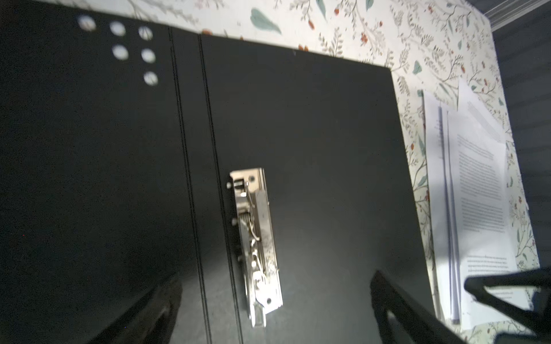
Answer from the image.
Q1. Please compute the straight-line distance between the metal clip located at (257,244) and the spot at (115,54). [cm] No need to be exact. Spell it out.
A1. Fifteen centimetres

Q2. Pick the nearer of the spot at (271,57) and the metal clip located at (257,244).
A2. The metal clip located at (257,244)

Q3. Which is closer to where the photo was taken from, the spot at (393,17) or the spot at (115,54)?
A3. The spot at (115,54)

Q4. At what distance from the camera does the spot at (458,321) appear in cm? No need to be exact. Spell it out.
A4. Twenty-six centimetres

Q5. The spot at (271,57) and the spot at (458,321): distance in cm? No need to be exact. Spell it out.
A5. Thirty-nine centimetres

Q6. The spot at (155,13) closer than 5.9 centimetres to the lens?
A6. No

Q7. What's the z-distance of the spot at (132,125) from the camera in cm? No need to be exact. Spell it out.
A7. Twelve centimetres

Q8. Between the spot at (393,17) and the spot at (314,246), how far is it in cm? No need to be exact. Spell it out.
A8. Thirty-three centimetres

